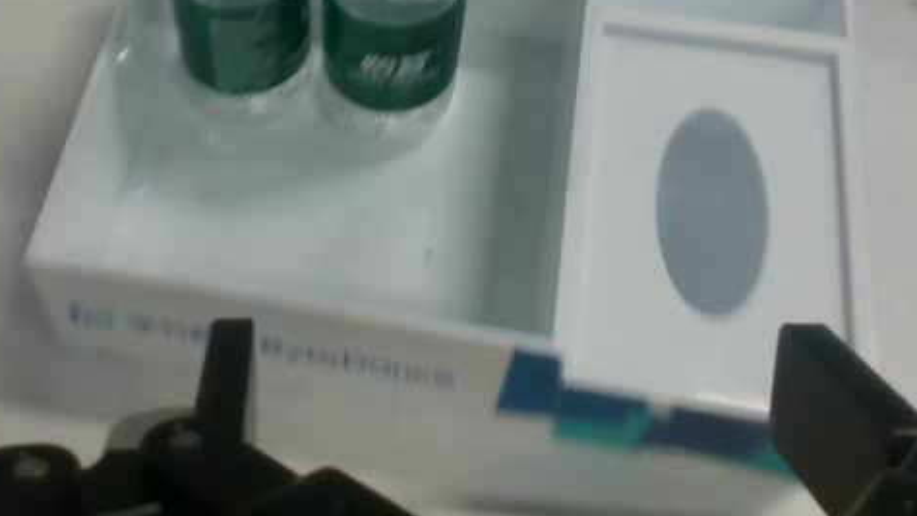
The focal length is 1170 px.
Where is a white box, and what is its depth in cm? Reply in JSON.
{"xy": [478, 329], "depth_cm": 40.4}
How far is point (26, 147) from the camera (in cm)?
53.4
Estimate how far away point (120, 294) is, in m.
0.429
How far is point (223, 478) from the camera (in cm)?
12.6
